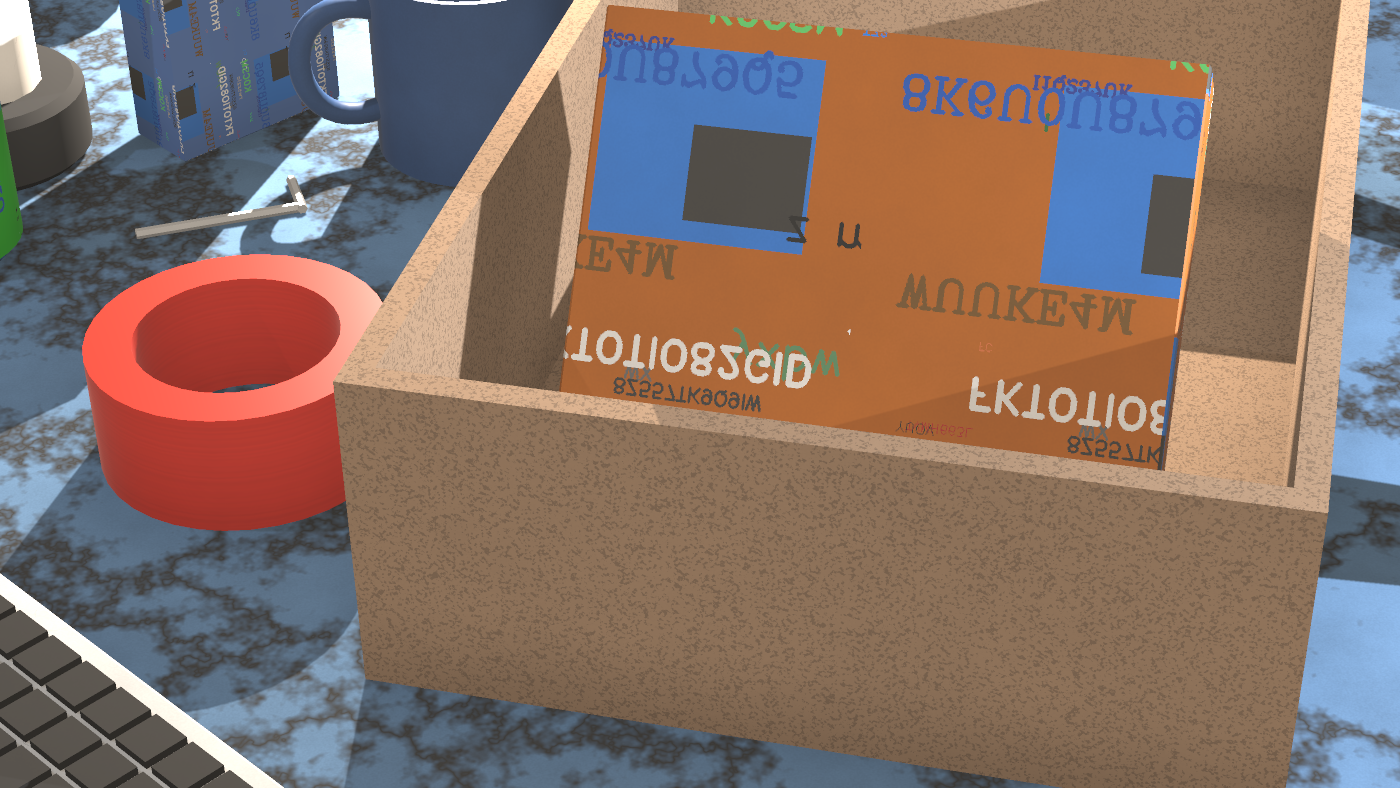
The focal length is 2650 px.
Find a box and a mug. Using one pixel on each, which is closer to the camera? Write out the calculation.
Box: pixel (889, 233), depth ≈ 87.5 cm
Mug: pixel (431, 73), depth ≈ 112.0 cm
Compare the depths: 87.5 < 112.0
Closer: box
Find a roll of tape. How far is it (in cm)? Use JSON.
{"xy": [213, 349], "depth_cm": 101.2}
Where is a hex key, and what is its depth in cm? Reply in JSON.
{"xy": [230, 217], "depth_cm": 112.4}
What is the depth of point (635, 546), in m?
0.822
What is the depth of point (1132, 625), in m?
0.792
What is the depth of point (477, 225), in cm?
90.6
